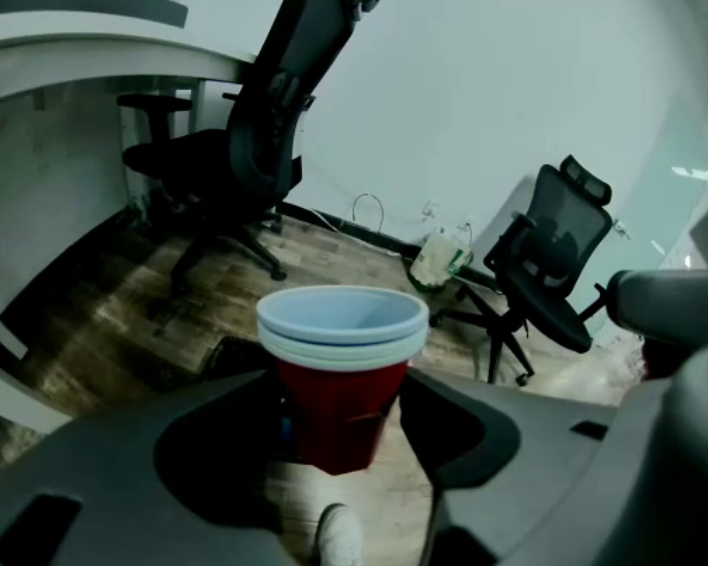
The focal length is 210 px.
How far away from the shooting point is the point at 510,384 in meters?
0.941

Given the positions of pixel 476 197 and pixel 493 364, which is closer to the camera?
pixel 493 364

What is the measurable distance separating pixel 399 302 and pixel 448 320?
44.91 inches

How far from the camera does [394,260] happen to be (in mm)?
1336

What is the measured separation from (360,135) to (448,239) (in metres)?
0.703

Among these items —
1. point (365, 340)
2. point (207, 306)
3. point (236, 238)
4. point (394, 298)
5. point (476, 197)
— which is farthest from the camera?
point (476, 197)

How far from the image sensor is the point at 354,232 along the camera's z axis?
132.1cm

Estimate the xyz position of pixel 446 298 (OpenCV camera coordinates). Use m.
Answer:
(0.560, 0.098, 1.252)

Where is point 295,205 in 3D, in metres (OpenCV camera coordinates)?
(-0.353, -0.470, 1.213)

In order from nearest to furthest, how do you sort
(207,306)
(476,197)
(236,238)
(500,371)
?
1. (207,306)
2. (236,238)
3. (500,371)
4. (476,197)

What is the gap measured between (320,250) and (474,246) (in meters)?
1.025

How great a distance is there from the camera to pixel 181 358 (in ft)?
1.712

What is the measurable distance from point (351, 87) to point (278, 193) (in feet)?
2.261

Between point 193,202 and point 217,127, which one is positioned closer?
point 217,127

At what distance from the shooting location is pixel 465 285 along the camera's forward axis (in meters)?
1.247

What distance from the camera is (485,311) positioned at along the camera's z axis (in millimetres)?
1090

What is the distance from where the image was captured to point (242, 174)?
18.37 inches

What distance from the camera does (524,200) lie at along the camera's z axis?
1099 millimetres

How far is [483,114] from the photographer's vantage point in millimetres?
811

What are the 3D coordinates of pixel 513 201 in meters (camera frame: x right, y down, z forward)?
(1.006, -0.493, 1.113)

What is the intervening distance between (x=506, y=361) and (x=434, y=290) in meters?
0.590

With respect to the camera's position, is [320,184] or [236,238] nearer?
[236,238]

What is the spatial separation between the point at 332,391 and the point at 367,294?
0.173 ft
